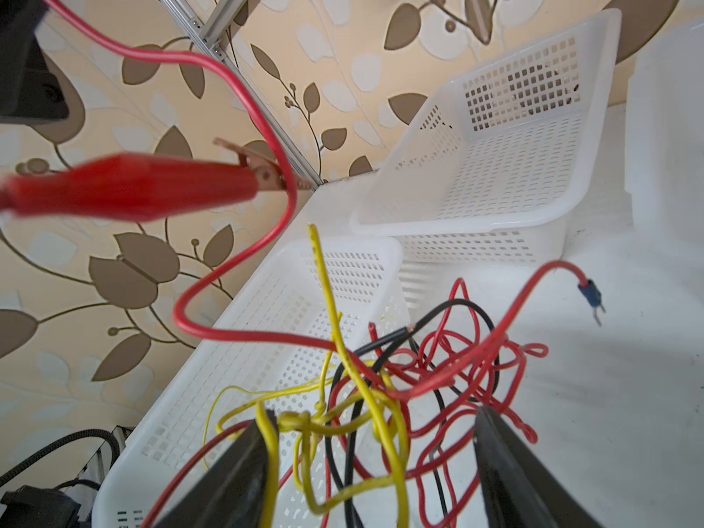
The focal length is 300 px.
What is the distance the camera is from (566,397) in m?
0.221

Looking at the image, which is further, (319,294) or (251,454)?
(319,294)

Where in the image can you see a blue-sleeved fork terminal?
(589, 293)

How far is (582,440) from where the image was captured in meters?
0.201

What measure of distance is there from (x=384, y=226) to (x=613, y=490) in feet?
0.876

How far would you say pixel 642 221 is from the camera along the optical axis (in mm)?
160

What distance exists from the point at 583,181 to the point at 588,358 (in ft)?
0.435

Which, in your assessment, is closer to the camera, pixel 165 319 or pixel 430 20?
pixel 430 20

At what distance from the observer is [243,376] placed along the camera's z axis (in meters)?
0.431

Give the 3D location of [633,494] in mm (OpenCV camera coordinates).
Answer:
(174, 134, 171)

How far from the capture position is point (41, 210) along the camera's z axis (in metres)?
0.083

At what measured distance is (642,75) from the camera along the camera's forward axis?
0.232 meters

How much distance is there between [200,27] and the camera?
2.330 ft

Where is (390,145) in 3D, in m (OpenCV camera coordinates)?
(0.094, -0.262, 0.687)

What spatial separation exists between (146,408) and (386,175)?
0.710 meters

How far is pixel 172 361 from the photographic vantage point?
28.77 inches

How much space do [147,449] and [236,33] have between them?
0.762 m

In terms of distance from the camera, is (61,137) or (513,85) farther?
(61,137)

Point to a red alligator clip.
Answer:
[135, 187]
